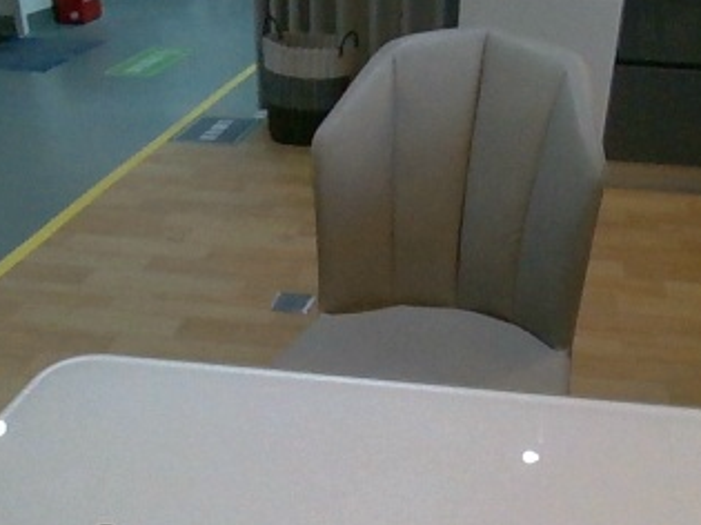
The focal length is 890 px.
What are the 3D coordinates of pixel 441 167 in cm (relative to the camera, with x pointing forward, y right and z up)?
(150.4, 15.3, 15.4)

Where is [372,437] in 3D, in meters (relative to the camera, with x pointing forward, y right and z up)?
(0.735, 0.019, -0.147)

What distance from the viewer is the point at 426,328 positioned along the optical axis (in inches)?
61.24

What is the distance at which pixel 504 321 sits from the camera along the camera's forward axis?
5.130ft

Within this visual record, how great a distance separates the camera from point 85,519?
64.6 cm

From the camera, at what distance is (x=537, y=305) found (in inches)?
58.29

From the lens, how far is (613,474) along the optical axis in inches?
26.72

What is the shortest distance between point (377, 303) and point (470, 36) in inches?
19.03

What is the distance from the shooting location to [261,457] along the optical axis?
2.340ft

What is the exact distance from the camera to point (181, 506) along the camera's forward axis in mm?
659

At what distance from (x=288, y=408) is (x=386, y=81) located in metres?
0.807

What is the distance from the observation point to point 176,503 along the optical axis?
2.164 ft

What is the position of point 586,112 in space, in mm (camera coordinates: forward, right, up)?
(1338, 352, 221)

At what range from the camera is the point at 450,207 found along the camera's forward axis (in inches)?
60.20
